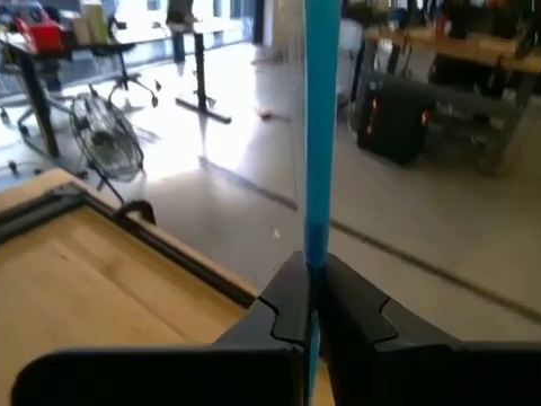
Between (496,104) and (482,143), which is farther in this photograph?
(482,143)

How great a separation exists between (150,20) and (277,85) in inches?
65.40

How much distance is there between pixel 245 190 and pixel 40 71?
164.0 cm

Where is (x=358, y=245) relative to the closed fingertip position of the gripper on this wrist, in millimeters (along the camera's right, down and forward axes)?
(457, 206, 1821)

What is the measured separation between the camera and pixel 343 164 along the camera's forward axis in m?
2.649

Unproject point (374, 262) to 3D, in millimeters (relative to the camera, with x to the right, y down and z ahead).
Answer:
(527, 299, 1829)

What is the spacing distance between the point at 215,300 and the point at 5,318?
309 millimetres

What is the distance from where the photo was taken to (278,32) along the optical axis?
5.064 m

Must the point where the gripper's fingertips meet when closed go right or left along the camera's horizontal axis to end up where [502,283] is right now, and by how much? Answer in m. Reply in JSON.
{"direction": "right", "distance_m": 1.123}

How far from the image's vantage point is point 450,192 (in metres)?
2.412

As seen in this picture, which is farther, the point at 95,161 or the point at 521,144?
the point at 521,144

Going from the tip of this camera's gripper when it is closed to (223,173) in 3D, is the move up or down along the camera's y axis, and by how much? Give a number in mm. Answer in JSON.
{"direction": "up", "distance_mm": 221}

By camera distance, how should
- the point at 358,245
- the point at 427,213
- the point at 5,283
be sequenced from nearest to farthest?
the point at 5,283, the point at 358,245, the point at 427,213

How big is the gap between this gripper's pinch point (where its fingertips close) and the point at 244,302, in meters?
0.499

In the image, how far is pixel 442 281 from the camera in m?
1.738

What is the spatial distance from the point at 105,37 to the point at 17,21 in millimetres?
453

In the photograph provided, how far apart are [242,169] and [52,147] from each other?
128.4cm

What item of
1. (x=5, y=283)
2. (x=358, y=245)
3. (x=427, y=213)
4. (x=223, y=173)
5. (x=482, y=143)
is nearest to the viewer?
(x=5, y=283)

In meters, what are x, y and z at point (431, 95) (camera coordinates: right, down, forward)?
(1.137, -0.760, 2.546)

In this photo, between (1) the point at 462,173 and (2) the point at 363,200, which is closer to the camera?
(2) the point at 363,200

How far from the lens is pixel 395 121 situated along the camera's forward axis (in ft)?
8.783

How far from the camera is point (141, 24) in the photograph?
8.570ft

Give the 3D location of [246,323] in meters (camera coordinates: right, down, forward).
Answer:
(-0.004, 0.021, 0.065)

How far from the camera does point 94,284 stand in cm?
60.8

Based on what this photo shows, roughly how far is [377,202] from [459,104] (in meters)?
0.995

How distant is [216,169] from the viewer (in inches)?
99.95

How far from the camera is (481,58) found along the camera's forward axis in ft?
7.394
